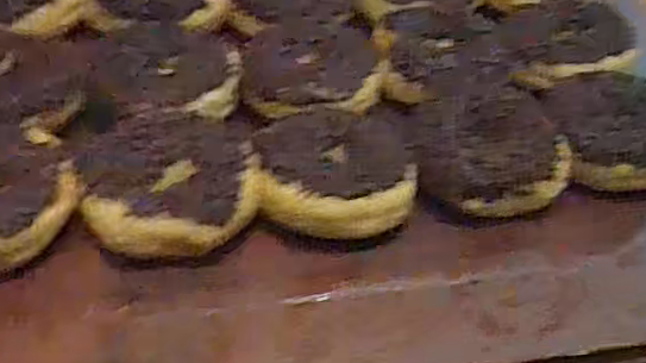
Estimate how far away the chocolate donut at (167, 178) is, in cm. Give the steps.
Edge pixels: (80, 179), (257, 179)
Actual size ~ 9.8 cm
Apparent size = 257 - 80 = 177 px
Focal length ~ 720 px
Distance from the camera = focal length * actual size / apparent size = 720 * 9.8 / 177 = 39.9 cm
